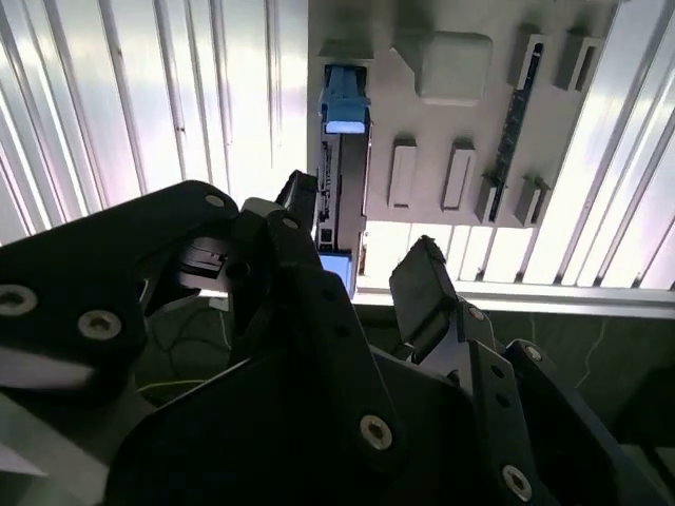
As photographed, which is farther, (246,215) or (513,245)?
(513,245)

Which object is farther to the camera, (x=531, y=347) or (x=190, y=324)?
(x=190, y=324)

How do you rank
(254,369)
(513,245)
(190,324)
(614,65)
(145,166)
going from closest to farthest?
(254,369) < (614,65) < (145,166) < (513,245) < (190,324)

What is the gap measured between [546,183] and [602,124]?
2.39 inches

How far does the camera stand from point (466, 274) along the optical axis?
41.7 cm

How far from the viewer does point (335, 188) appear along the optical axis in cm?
20.1

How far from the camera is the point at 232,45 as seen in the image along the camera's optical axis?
1.016 ft

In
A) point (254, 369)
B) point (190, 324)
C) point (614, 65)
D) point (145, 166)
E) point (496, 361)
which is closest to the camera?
point (254, 369)

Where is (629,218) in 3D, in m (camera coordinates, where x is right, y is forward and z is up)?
(0.269, 0.379, 0.030)

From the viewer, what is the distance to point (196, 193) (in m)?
0.102

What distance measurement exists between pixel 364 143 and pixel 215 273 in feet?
0.356

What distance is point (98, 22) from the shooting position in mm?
303

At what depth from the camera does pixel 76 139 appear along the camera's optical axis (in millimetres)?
352

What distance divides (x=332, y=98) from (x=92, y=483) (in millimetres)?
174

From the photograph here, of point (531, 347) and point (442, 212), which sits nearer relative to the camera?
point (531, 347)

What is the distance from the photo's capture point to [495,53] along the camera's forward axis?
11.82 inches

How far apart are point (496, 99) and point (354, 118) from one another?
0.193 m

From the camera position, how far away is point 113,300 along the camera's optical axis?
2.64 inches

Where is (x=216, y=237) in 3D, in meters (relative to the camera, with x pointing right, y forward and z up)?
(-0.028, 0.099, 0.003)

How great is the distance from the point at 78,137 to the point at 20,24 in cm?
8.5

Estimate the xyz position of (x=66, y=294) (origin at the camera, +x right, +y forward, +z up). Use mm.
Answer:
(-42, 64, -7)

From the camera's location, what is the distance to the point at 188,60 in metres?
0.316

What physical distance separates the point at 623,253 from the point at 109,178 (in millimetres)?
485
